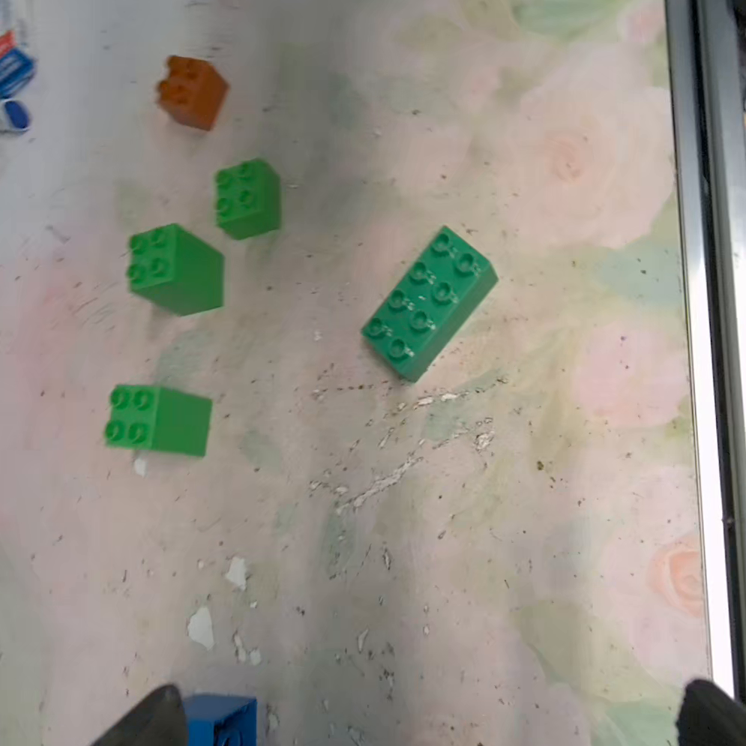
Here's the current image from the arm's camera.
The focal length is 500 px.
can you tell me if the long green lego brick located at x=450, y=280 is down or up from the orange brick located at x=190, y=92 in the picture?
down
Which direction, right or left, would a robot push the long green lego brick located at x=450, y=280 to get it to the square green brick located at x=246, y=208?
left
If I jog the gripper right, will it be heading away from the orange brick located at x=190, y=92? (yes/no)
yes
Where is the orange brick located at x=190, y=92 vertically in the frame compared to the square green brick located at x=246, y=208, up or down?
up
